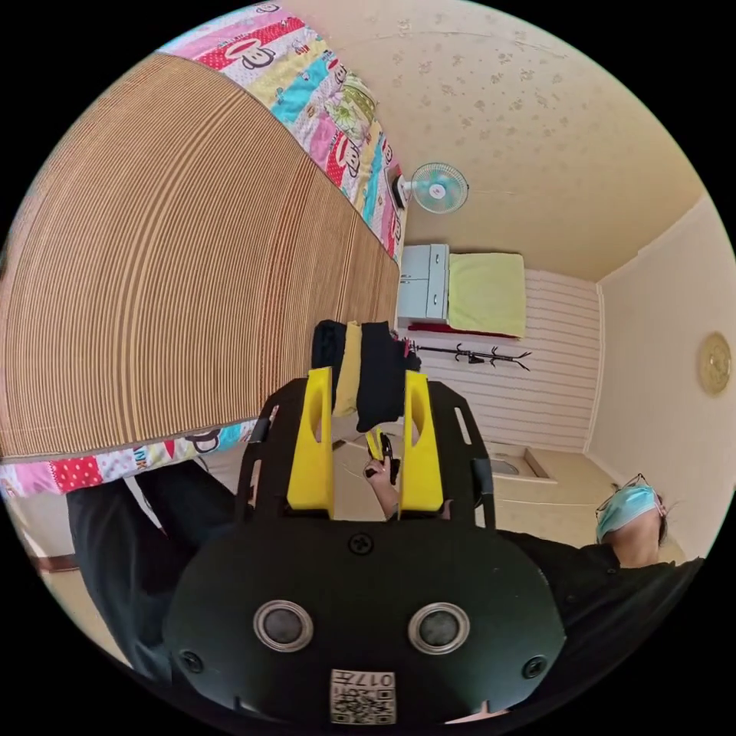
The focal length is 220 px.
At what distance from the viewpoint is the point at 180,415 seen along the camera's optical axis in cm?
36.2

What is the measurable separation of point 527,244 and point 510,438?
8.928 feet

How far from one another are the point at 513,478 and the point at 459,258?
2813 mm

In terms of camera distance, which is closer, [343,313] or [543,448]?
[343,313]

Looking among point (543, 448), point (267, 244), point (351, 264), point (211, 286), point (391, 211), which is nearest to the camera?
point (211, 286)

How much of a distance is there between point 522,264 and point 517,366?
1.424m

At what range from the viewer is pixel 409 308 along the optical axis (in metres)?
2.648

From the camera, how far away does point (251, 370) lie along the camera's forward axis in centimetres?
55.7

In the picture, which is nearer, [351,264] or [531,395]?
[351,264]

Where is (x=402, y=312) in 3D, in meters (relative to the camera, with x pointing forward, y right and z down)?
(2.631, 0.400, -0.793)

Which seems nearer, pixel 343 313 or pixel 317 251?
pixel 317 251

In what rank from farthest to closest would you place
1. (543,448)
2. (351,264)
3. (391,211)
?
1. (543,448)
2. (391,211)
3. (351,264)

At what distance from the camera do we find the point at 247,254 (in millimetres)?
473

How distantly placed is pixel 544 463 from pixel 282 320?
3.250 m

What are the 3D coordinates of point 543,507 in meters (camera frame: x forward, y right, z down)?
(1.331, 1.545, 1.174)

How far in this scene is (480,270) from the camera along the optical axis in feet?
8.138

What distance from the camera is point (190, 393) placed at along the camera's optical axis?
1.277 ft

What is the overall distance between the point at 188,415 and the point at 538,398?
11.797 feet

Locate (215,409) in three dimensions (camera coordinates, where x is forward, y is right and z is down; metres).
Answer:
(0.452, -0.389, 0.085)

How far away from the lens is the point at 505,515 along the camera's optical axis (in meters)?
1.334

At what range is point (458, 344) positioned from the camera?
287.5 centimetres

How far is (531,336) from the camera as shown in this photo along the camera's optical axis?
2.553 m

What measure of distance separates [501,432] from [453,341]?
1532mm
